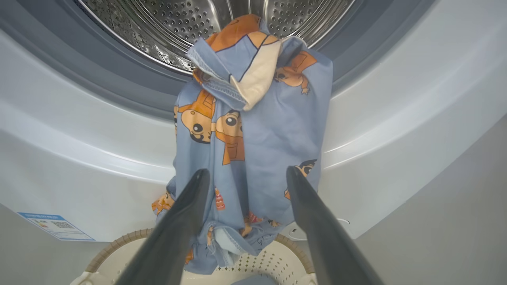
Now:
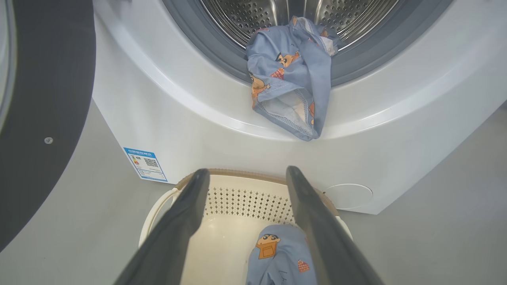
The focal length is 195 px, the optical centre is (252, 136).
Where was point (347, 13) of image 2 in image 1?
[299, 11]
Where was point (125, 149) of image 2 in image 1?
[21, 213]
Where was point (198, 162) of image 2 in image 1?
[125, 220]
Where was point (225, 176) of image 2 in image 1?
hidden
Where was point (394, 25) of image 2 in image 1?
[363, 21]
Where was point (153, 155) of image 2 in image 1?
[60, 217]
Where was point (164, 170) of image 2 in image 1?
[84, 230]
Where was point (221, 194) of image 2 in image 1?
hidden
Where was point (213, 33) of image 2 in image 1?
[99, 46]
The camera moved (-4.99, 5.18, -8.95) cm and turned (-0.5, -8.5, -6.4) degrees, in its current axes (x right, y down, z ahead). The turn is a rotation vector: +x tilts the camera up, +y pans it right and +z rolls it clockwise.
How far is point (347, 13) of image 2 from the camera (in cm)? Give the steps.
Same point in image 1: (299, 11)
Lens distortion: small
Corrected for the turn = (299, 11) rotated by (0.5, 8.5, 6.4) degrees = (346, 10)
Parallax in y = 10 - 13 = -3 px, too small to triangulate
Estimated depth: about 51.6 cm
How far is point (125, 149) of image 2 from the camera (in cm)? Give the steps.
Same point in image 1: (21, 213)
Lens distortion: too large to triangulate
Estimated depth: about 41.3 cm
